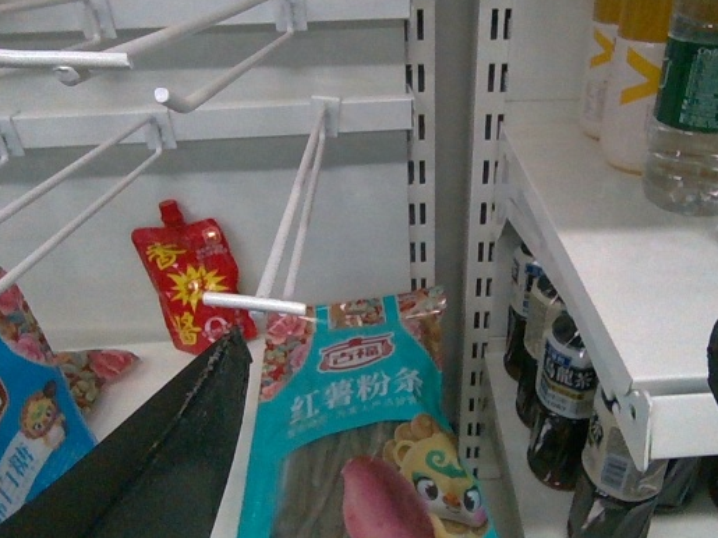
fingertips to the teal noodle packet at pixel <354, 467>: 0.377 metres.
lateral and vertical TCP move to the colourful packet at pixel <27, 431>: Left: 0.273 metres; down: 0.233 metres.
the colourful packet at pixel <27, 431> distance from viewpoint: 0.370 metres.
